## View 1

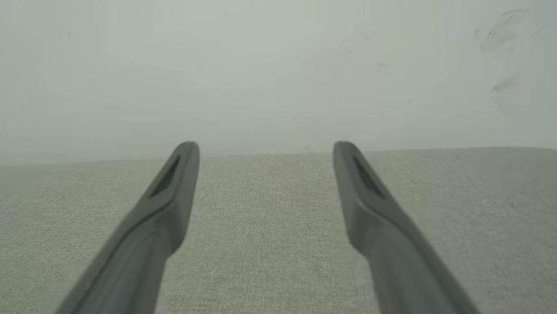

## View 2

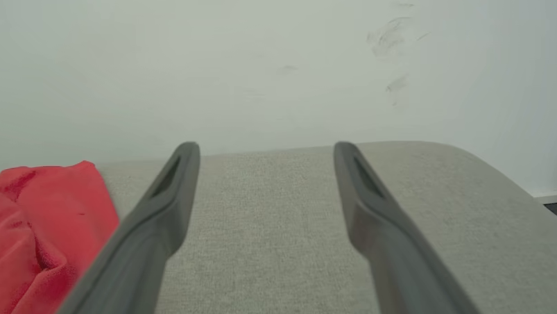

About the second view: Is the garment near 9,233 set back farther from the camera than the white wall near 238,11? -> no
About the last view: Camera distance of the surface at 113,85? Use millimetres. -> 598
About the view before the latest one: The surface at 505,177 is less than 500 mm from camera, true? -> yes
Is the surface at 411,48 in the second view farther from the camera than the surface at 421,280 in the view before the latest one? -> yes
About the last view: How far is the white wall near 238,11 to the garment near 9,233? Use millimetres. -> 468
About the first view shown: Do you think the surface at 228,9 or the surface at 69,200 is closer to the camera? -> surface at 69,200
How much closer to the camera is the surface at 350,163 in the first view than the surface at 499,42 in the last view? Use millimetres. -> 529
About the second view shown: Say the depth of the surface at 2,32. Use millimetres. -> 536
